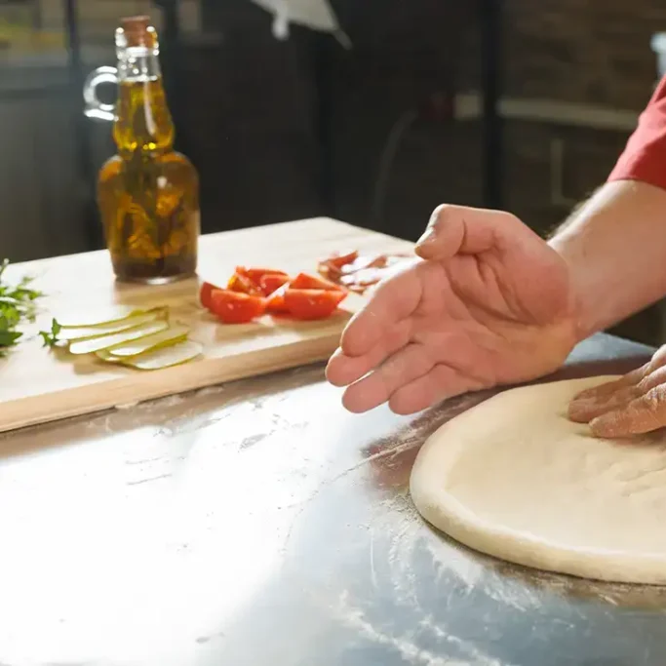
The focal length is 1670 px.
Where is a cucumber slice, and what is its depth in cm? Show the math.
Pixel: (112, 326)
Edges: (58, 337), (167, 313)
Span in the image = √((167 − 58)² + (337 − 313)²) = 112 px
Real span ≈ 8.3 cm
Distance = focal length × real span ÷ span in the image = 1670 × 8.3 ÷ 112 = 123.8 cm
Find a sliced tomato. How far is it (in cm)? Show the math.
Pixel: (313, 302)
Edges: (285, 303), (345, 296)
Span in the image = √((345 − 285)² + (303 − 296)²) = 60 px
Real span ≈ 4.8 cm
Distance = focal length × real span ÷ span in the image = 1670 × 4.8 ÷ 60 = 133.6 cm
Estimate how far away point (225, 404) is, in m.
1.168
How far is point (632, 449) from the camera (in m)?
1.054
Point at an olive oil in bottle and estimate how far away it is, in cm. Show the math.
Pixel: (147, 172)
Edges: (133, 18), (157, 282)
Span in the image = √((157 − 133)² + (282 − 18)²) = 265 px
Real span ≈ 21.9 cm
Distance = focal length × real span ÷ span in the image = 1670 × 21.9 ÷ 265 = 138.0 cm
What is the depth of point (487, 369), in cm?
118.5
